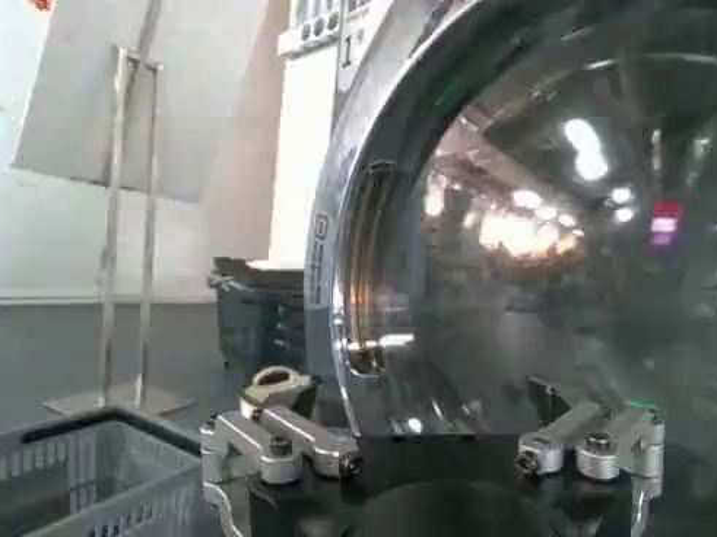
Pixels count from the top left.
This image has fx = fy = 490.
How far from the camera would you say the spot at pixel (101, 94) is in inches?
51.4 inches

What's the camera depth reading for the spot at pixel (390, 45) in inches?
15.9 inches

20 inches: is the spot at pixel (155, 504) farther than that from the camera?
yes

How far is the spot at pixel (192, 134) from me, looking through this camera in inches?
58.5 inches

